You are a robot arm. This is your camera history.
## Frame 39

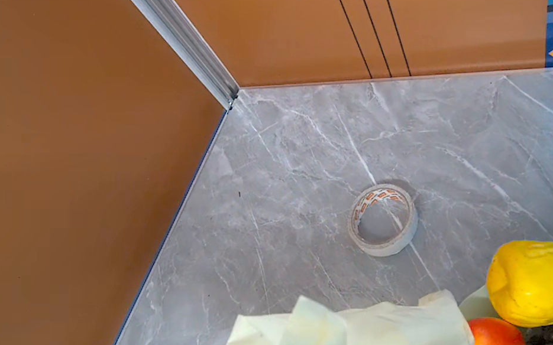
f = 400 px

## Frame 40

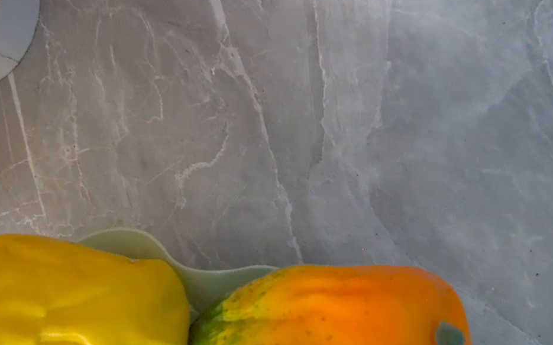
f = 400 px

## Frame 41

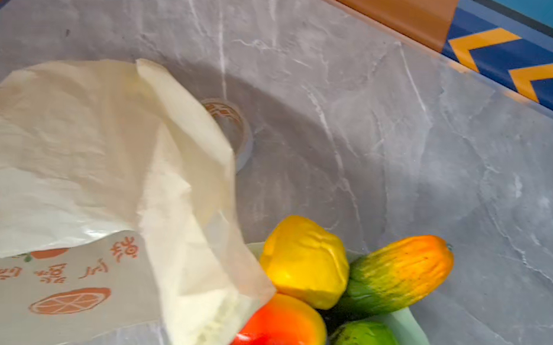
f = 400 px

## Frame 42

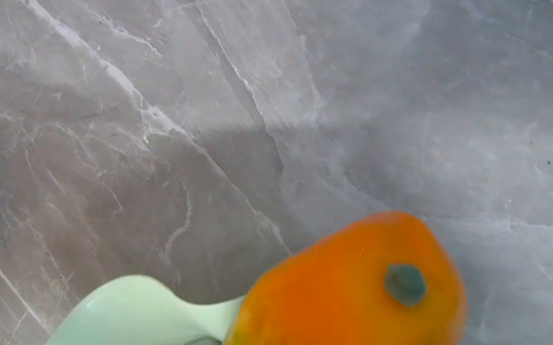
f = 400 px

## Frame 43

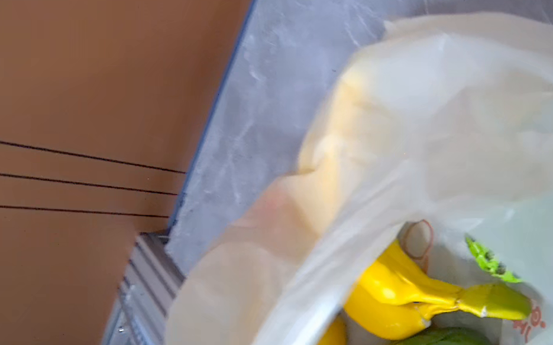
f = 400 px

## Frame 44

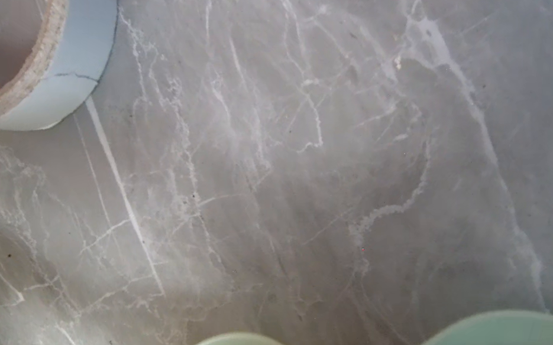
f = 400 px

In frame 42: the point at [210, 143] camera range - 20.7 centimetres
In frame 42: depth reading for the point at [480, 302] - 17.0 centimetres
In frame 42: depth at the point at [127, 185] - 22.1 centimetres
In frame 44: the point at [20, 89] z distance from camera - 15.3 centimetres
